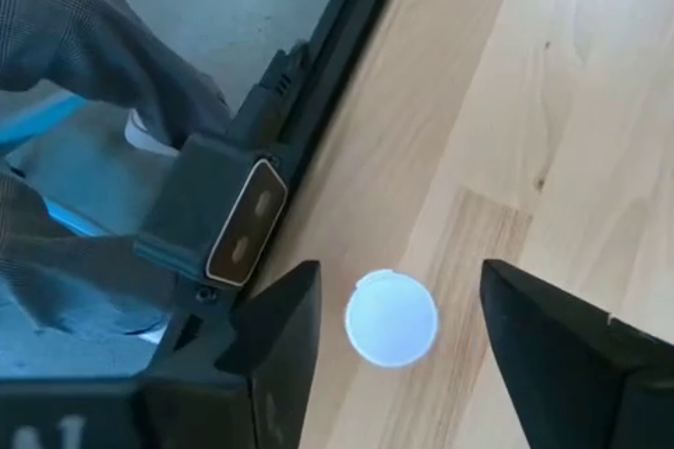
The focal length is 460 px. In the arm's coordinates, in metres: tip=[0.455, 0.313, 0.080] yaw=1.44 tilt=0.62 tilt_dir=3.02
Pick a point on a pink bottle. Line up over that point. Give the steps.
Pink bottle: at (391, 318)
Spot straight below the gripper: (399, 292)
Gap right in the picture ~ -0.003 m
Gap up in the picture ~ -0.007 m
Picture right, in the arm's axes = (cos(yaw), sin(yaw)) = (cos(1.44), sin(1.44)) = (0.130, 0.991)
Picture up, in the arm's axes = (-sin(yaw), cos(yaw)) = (-0.991, 0.130)
Move = gap right * picture right + gap up * picture up = -0.003 * (0.130, 0.991) + (-0.007) * (-0.991, 0.130) = (0.007, -0.004) m
Goal = tip + move = (0.455, 0.313) + (0.007, -0.004) = (0.462, 0.309) m
Distance to move = sqrt(0.007**2 + (-0.004)**2) = 0.008 m
Lined up before moving (within 0.02 m)? 0.008 < 0.02, so yes
